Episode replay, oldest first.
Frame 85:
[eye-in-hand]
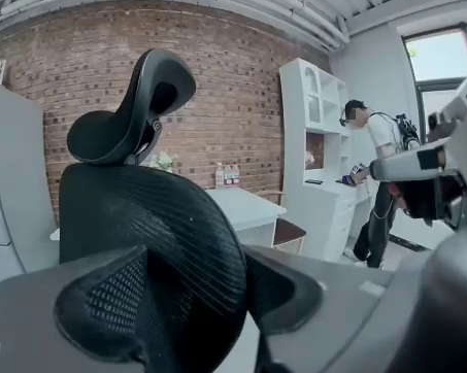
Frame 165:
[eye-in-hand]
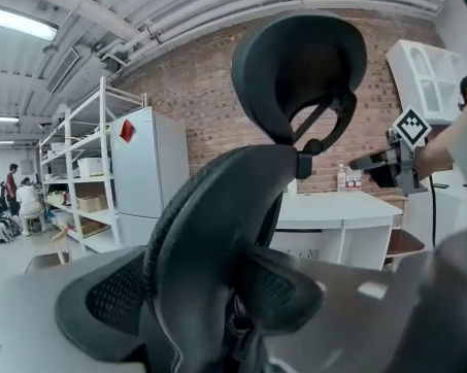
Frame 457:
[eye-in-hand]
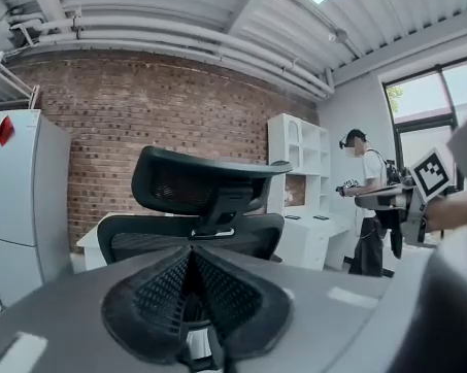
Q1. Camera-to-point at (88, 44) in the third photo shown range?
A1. 77.9cm

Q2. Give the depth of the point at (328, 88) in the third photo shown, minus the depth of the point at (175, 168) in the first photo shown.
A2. 90.9cm

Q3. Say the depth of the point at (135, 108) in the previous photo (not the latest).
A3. 155.4cm

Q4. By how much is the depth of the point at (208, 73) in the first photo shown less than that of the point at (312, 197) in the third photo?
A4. 106.0cm

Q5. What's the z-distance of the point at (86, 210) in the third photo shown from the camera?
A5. 101.8cm

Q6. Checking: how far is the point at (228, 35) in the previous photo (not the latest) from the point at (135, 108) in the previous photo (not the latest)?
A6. 142.0cm

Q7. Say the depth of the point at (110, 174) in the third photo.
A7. 111.7cm

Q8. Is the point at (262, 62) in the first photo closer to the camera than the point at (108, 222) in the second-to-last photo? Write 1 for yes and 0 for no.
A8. 0

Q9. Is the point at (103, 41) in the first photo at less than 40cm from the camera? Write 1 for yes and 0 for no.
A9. 0

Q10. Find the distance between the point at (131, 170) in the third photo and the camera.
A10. 121.9cm

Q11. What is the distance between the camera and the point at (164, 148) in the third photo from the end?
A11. 108.8cm

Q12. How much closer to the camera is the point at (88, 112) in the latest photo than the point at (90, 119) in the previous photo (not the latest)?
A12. 49.2cm

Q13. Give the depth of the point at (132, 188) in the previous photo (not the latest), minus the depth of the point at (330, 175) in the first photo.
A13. -73.6cm

